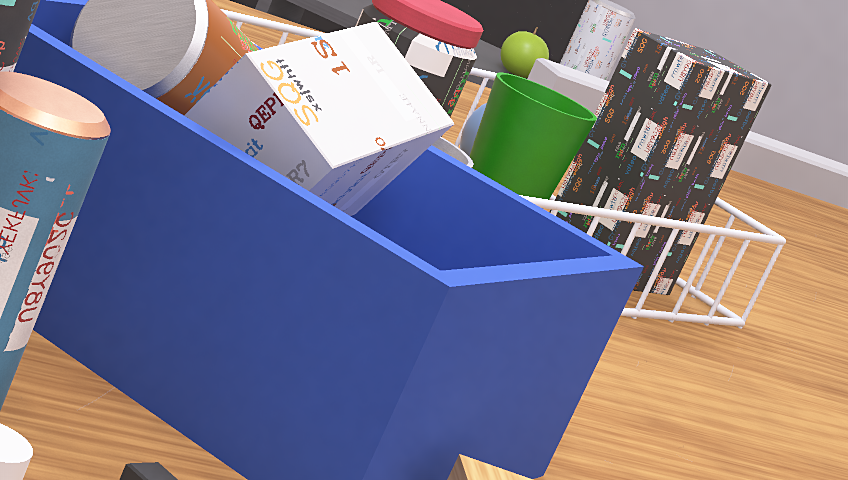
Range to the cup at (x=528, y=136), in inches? 52.1
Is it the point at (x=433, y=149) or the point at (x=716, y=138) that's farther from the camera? point at (x=716, y=138)
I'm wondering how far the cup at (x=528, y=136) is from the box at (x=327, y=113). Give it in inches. 18.3
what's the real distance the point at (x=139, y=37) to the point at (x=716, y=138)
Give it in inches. 23.0
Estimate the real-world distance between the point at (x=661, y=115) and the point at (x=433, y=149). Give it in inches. 15.4
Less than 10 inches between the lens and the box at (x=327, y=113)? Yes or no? No.
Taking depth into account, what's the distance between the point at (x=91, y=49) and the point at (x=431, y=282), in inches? 9.6
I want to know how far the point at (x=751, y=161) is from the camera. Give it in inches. 89.0
